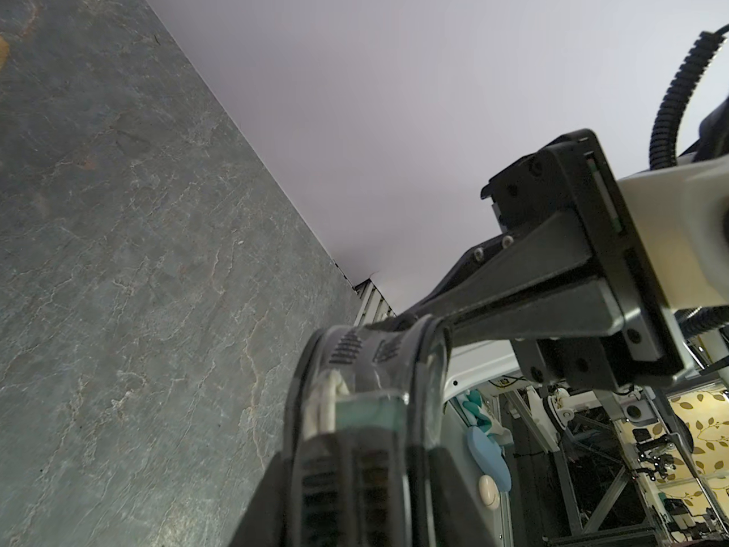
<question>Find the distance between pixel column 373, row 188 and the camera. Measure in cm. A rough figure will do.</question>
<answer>72 cm.</answer>
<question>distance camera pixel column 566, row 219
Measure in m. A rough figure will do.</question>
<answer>0.12 m.</answer>
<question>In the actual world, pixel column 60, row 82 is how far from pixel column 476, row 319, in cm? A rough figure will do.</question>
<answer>53 cm.</answer>
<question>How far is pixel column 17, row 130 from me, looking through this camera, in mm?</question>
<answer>359 mm.</answer>
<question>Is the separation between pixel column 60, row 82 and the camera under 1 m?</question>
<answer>Yes.</answer>
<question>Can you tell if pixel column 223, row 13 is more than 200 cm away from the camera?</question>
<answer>No.</answer>
